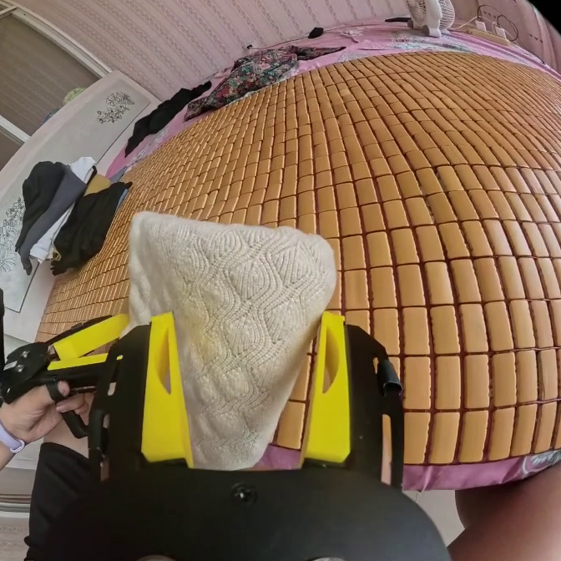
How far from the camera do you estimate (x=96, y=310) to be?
0.388 meters

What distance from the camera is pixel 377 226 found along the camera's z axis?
0.223m

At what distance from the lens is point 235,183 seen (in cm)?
36.7

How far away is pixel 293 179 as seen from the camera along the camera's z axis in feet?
1.023

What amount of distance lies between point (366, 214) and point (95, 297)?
0.539 m

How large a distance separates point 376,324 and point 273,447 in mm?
131

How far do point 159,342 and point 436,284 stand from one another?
0.202 m

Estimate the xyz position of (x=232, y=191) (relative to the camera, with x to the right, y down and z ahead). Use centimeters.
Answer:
(-7.3, -14.4, 35.9)

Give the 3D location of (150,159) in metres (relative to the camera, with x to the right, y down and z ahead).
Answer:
(-0.463, -0.469, 0.732)

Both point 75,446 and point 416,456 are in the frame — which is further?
point 75,446

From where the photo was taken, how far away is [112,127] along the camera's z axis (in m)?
1.056

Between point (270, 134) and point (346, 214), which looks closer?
point (346, 214)

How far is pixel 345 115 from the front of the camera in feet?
1.135

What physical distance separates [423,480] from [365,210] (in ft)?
0.826

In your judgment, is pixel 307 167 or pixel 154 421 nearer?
pixel 154 421

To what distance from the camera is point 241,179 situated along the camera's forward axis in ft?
1.201

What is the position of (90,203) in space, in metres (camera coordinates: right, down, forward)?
(-0.554, -0.254, 0.536)

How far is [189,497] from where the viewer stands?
3.4 cm

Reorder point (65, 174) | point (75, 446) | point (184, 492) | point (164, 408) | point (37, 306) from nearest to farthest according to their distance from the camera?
point (184, 492) < point (164, 408) < point (75, 446) < point (65, 174) < point (37, 306)

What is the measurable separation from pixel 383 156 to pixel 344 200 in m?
0.091

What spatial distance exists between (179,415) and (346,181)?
0.286 m

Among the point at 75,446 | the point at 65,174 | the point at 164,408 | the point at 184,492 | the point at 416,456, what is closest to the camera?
the point at 184,492

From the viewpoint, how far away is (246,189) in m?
0.345
